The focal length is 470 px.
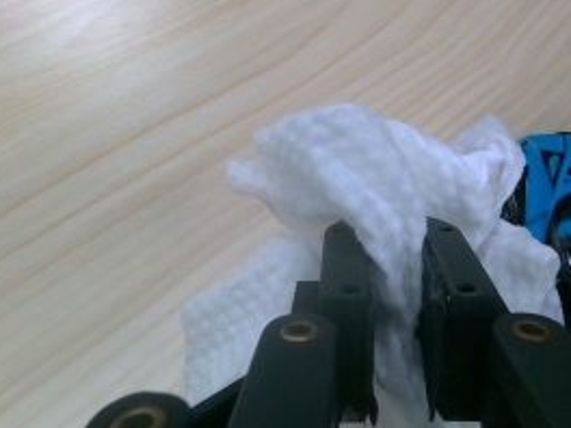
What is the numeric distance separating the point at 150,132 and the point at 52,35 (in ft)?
0.195

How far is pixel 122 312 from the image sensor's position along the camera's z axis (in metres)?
0.146

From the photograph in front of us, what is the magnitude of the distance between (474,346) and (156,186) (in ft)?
0.416

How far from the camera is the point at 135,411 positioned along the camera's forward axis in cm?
5.8

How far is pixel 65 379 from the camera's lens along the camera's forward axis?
0.136m

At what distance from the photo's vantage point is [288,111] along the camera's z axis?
0.606 ft

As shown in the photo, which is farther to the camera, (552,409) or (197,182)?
(197,182)

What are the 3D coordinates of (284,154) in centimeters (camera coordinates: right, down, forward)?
(0.0, -1.2, 9.6)

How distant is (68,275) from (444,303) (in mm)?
122

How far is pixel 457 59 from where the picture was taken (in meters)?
0.205

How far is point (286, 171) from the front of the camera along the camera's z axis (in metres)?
0.097

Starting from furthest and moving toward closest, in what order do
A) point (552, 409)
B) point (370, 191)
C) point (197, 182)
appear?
point (197, 182), point (370, 191), point (552, 409)

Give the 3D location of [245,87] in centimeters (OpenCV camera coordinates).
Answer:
(-1.5, -5.0, 18.9)

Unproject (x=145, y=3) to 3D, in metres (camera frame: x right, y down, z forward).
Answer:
(-0.057, -0.088, 0.206)

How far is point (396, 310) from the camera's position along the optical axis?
80mm

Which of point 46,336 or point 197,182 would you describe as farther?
point 197,182

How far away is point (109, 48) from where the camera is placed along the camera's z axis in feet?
0.634

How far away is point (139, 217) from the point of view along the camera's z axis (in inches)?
6.32

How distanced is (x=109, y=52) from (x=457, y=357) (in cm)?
17.8

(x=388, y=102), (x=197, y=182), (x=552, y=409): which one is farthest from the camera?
(x=388, y=102)

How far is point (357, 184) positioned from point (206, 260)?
0.270ft

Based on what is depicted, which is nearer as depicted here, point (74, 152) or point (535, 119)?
point (74, 152)

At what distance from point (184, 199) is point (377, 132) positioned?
9.3 centimetres
